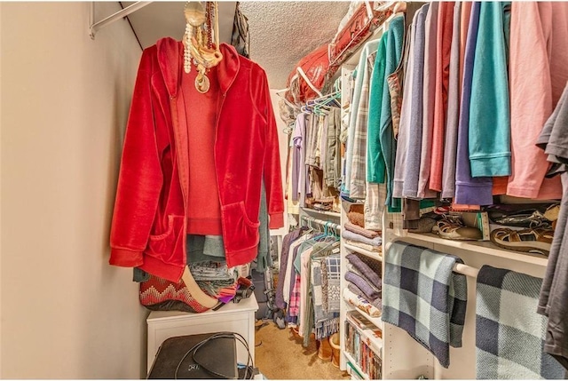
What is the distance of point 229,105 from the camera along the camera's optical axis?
84cm

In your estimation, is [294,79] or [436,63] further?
[294,79]

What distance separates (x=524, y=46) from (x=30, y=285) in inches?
44.7

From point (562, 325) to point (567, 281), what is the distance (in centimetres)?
9

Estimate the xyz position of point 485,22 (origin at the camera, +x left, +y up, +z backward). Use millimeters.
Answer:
(-537, 448, -688)

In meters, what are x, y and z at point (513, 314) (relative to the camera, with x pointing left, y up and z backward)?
(-0.63, -0.34, -0.71)

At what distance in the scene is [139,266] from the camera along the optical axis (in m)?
0.78

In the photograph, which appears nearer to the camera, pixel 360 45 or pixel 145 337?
pixel 145 337

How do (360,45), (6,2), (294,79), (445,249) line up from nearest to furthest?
(6,2), (445,249), (360,45), (294,79)

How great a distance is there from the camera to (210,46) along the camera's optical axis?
0.74 meters

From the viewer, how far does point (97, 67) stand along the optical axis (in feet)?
2.31

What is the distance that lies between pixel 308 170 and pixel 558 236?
5.35 ft

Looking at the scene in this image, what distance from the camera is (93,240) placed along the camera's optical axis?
2.27 ft

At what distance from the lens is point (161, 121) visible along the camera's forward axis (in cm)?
81

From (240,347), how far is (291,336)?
1.02 metres

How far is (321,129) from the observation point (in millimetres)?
1856

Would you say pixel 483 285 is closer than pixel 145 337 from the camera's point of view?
Yes

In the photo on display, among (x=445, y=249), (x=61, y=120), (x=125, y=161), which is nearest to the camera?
(x=61, y=120)

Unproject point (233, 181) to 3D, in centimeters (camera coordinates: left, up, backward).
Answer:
(16, 3, -83)

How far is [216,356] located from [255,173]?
26.4 inches

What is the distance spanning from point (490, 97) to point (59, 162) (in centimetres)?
103

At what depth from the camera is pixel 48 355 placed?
1.60 ft

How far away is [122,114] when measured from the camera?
90 centimetres
